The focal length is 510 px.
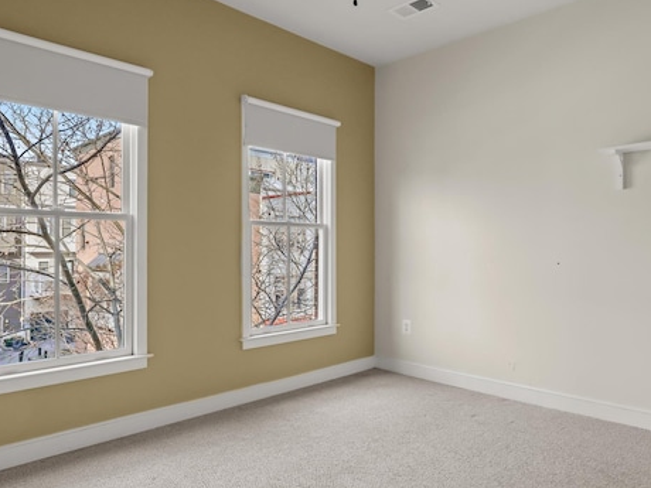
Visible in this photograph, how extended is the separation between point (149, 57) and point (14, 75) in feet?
2.65

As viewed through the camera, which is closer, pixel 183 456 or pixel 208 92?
pixel 183 456

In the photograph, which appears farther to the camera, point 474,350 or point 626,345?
point 474,350

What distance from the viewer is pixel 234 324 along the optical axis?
11.7ft

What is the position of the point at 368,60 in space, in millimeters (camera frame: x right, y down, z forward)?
(382, -1633, 4579)

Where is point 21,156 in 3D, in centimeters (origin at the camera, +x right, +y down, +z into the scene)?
(-160, -46, 268)

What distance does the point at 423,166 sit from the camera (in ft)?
14.3

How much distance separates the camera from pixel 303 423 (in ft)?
10.5

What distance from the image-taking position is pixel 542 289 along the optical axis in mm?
3618

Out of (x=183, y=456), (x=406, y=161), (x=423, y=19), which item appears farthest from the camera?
(x=406, y=161)

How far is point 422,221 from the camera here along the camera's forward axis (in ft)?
14.3

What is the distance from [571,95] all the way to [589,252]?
108 cm

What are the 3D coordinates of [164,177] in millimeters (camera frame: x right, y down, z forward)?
(-1007, -414, 3189)

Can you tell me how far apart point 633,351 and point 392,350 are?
6.37 feet

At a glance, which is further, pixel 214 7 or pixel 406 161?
pixel 406 161

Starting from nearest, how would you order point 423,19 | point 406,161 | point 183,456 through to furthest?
point 183,456 < point 423,19 < point 406,161

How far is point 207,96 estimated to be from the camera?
11.3 feet

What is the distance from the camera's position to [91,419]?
2.84 meters

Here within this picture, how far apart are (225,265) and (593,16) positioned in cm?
297

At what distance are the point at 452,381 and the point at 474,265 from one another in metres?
0.96

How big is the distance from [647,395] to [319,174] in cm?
283

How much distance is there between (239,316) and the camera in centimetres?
359

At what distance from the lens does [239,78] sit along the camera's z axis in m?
3.63
